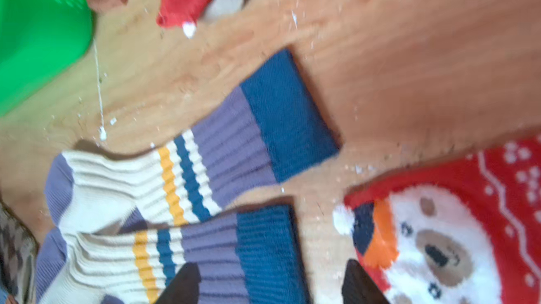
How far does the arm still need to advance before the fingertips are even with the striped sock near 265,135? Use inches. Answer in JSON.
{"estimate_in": 3.9}
